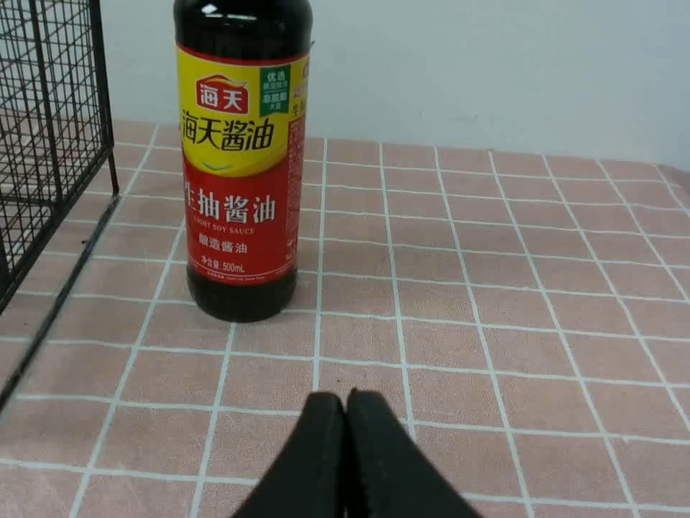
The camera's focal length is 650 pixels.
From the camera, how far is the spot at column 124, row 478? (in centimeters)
29.2 centimeters
